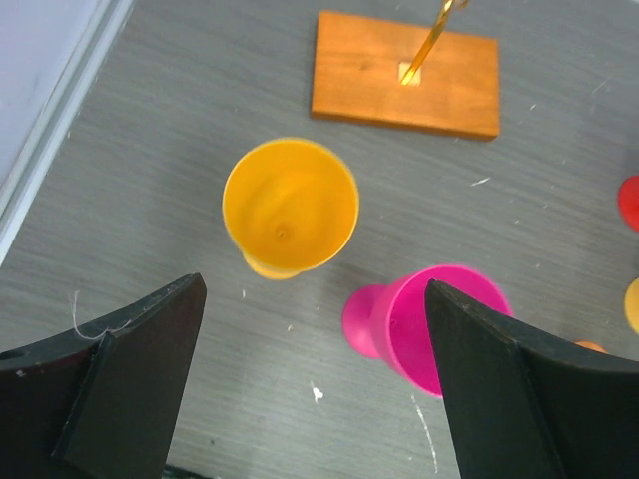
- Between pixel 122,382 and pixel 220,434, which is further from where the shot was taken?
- Pixel 220,434
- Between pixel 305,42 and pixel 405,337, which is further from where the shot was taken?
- Pixel 305,42
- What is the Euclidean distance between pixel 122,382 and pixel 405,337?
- 10.9 inches
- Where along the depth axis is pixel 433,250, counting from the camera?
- 16.6 inches
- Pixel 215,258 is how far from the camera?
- 15.3 inches
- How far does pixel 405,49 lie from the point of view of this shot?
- 17.1 inches
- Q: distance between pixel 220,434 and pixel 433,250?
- 11.1 inches
